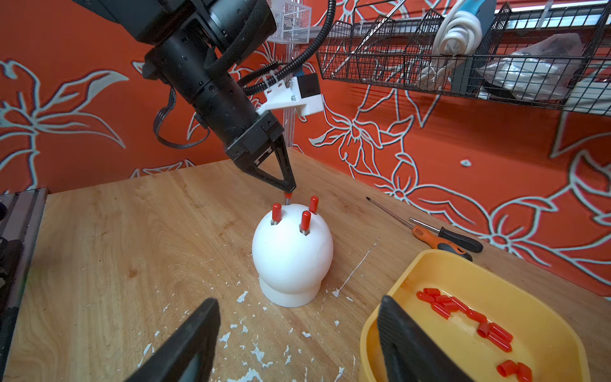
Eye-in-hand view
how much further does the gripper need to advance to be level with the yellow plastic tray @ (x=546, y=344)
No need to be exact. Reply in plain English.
The forward distance from the fingertips along the tool axis to the yellow plastic tray @ (x=546, y=344) is 4in.
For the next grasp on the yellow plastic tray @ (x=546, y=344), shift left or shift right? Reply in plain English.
The yellow plastic tray @ (x=546, y=344) lies to the gripper's right.
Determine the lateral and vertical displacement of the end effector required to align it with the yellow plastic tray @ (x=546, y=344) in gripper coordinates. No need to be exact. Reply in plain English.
The in-plane displacement from the gripper axis to the yellow plastic tray @ (x=546, y=344) amounts to 12in right and 7in down.
